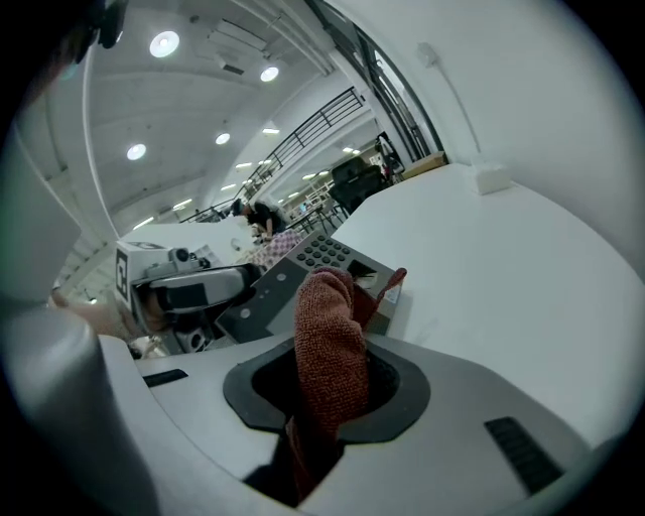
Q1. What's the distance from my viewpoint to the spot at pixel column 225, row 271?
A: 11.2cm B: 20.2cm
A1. A

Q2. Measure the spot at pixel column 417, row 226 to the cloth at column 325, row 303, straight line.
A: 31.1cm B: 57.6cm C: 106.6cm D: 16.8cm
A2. A

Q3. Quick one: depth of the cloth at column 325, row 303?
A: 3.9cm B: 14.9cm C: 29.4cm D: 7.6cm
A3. D

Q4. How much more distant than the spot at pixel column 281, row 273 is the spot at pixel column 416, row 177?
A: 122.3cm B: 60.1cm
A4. B

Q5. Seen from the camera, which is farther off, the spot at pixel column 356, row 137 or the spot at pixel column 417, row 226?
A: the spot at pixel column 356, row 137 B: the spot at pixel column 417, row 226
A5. A

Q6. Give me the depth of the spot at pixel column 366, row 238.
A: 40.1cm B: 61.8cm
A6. A

